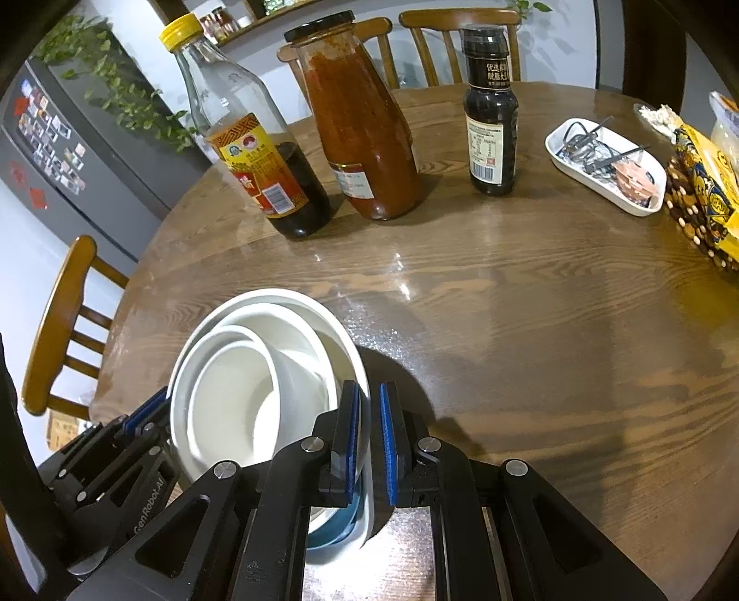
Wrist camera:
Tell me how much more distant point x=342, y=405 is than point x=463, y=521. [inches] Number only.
2.0
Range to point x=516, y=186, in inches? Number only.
9.1
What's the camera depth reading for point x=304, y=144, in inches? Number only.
15.3
